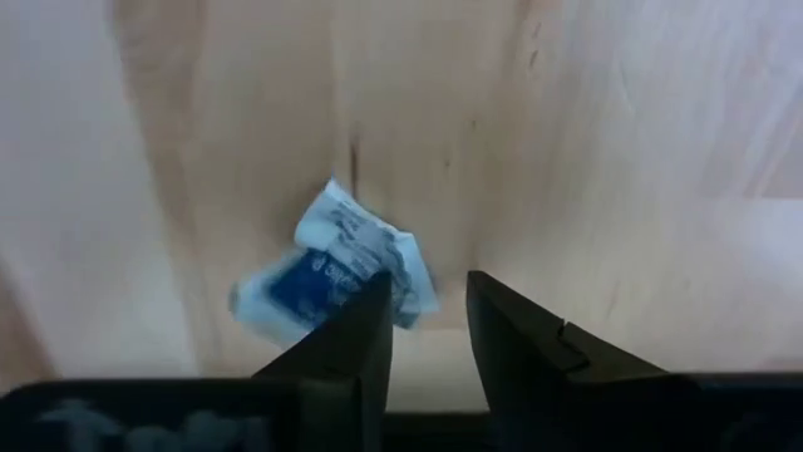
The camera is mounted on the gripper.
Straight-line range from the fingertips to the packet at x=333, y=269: 2.9 centimeters.
